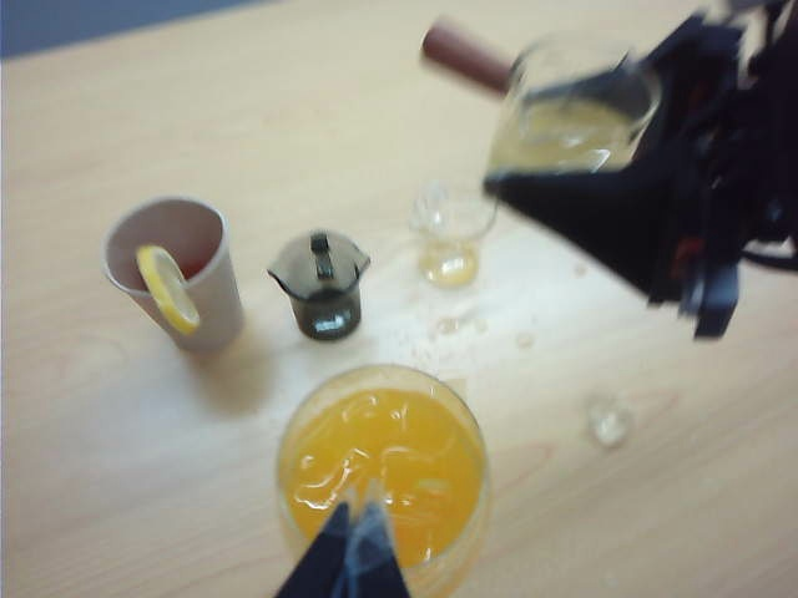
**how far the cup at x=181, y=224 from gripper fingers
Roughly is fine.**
13 inches

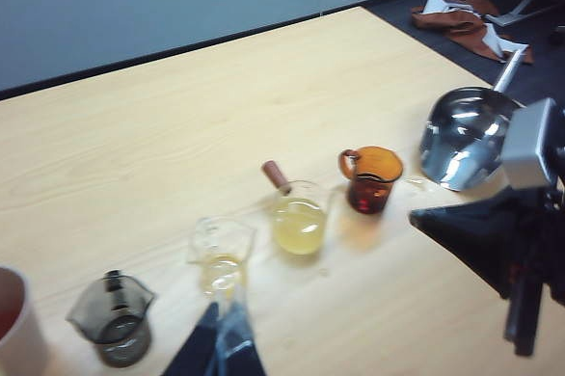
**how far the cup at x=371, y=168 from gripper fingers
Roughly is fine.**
17 inches

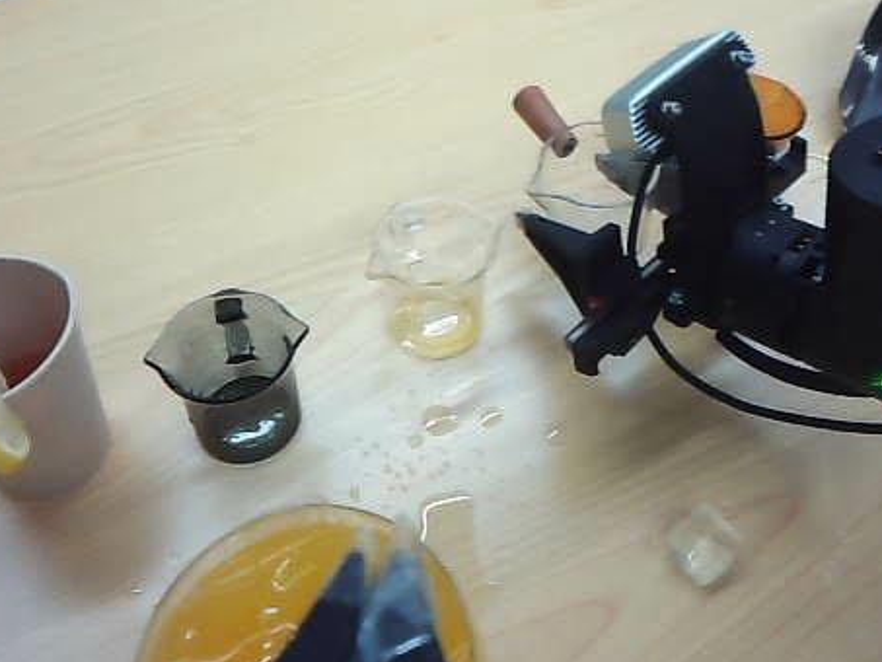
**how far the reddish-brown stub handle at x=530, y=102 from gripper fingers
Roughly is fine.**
17 inches

